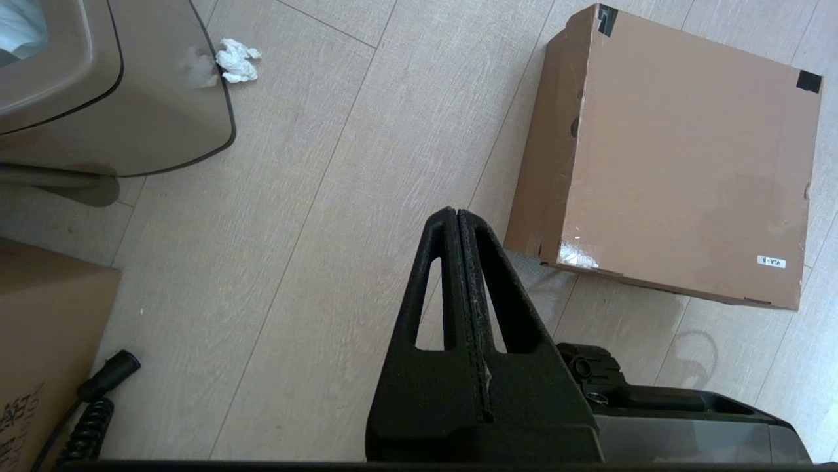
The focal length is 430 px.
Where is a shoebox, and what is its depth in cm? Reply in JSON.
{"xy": [681, 164], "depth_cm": 49.7}
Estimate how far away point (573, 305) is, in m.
0.64
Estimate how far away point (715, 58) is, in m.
0.51
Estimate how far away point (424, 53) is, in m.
0.57
